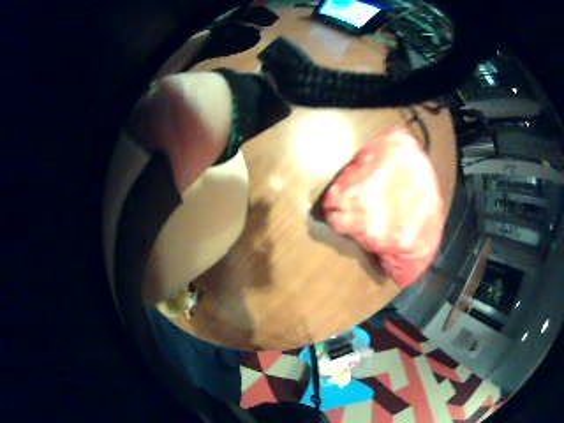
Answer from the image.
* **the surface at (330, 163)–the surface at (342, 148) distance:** 0.019 m
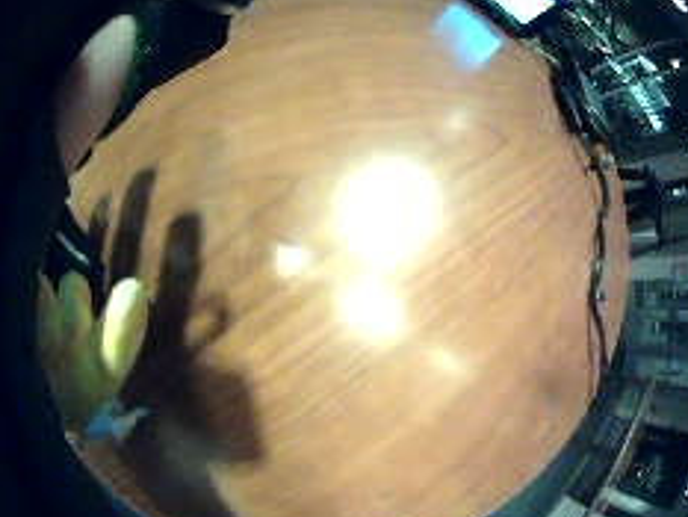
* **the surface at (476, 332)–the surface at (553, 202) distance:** 0.117 m
